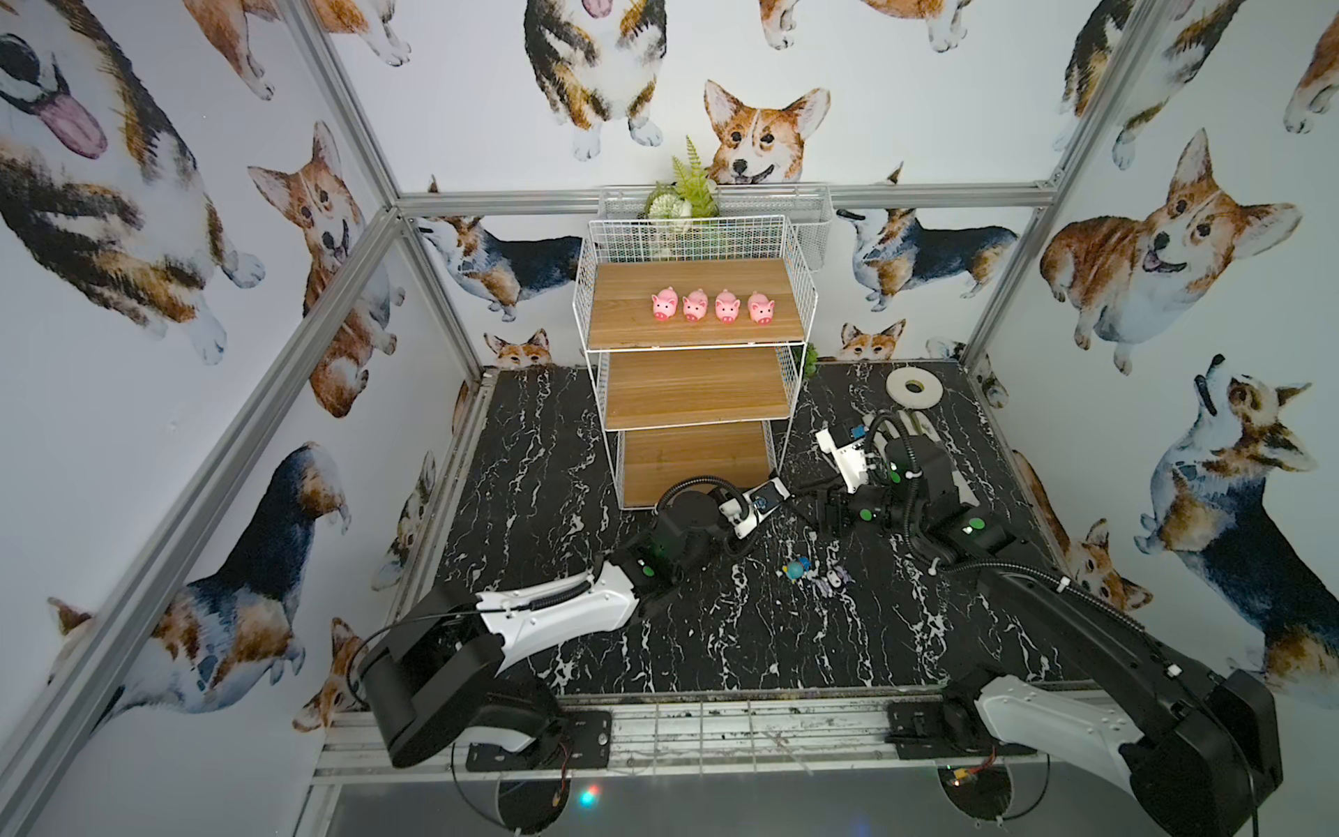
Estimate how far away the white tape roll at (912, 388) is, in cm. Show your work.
Physical size ~ 12.8 cm
Edge pixels: (884, 388), (941, 388)
Size in pixels = 941 - 884 = 57 px
Focal length ~ 520 px
Distance = focal length * physical size / size in pixels = 520 * 12.8 / 57 = 116.8 cm
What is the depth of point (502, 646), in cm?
45.1
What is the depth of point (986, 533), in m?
0.559
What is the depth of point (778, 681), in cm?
80.5
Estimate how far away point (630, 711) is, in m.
0.787
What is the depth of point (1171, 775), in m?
0.414
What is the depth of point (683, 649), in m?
0.835
